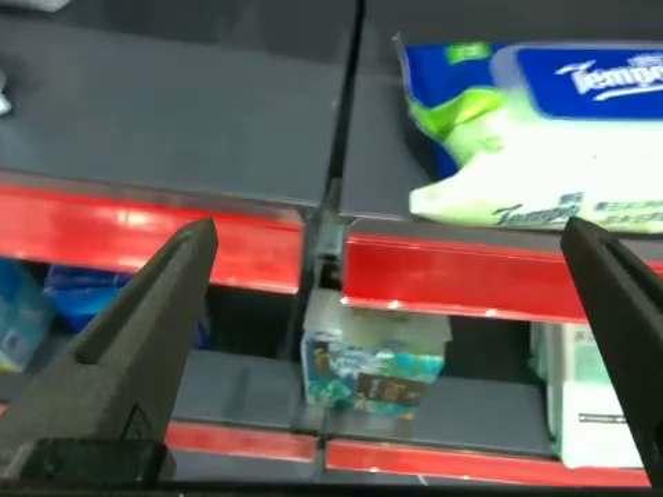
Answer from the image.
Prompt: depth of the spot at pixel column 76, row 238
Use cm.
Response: I'd say 24.0 centimetres.

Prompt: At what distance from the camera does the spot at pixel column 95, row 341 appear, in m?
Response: Depth: 0.082 metres.

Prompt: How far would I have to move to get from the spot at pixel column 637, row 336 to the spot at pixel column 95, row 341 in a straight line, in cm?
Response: Best guess: 10.2 centimetres.

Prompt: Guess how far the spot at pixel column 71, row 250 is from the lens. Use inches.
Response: 9.6 inches.

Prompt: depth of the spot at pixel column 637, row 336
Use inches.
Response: 3.4 inches, roughly.

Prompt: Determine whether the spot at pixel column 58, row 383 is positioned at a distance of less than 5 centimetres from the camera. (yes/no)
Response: No

